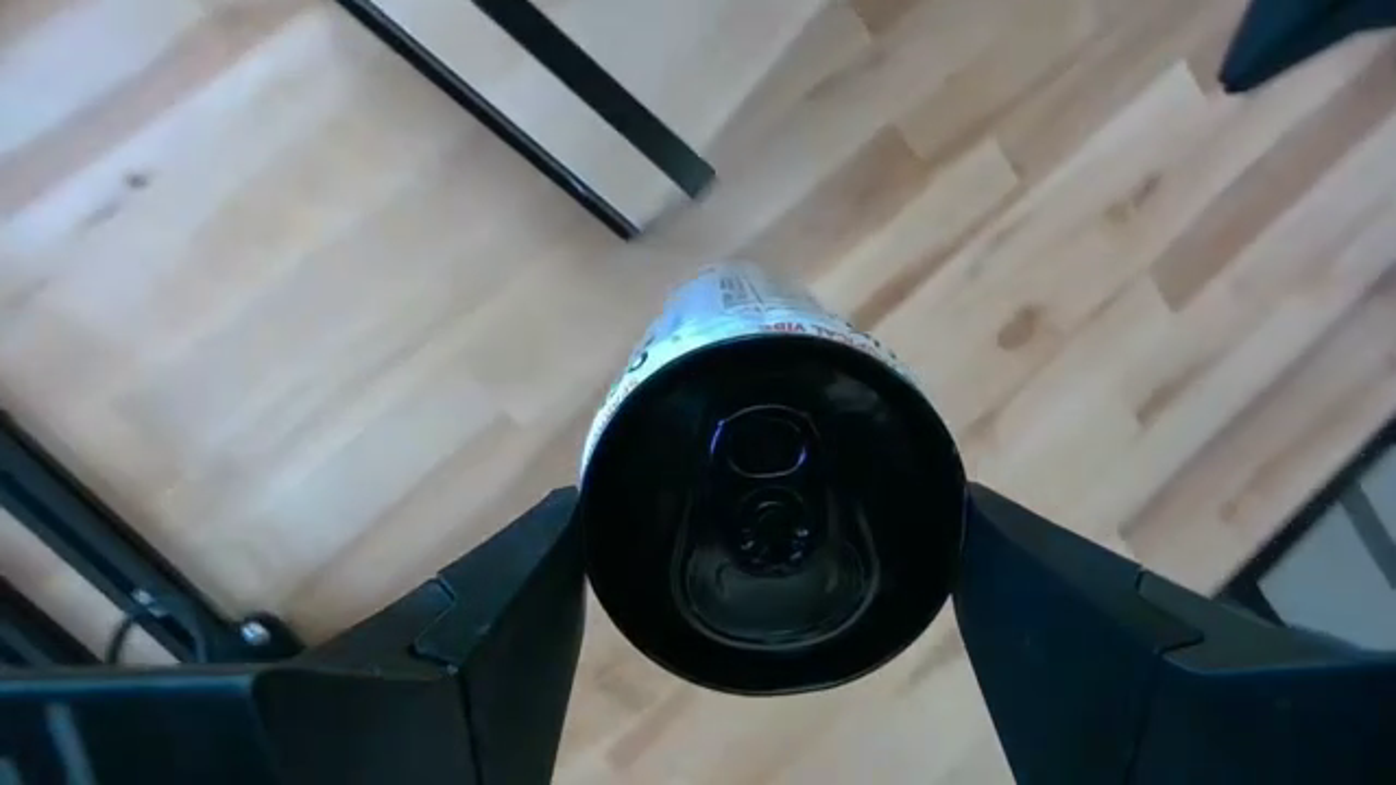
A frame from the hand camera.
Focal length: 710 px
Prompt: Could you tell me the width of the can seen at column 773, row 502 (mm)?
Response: Roughly 56 mm.

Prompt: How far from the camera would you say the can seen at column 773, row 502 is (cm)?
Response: Approximately 10.0 cm.

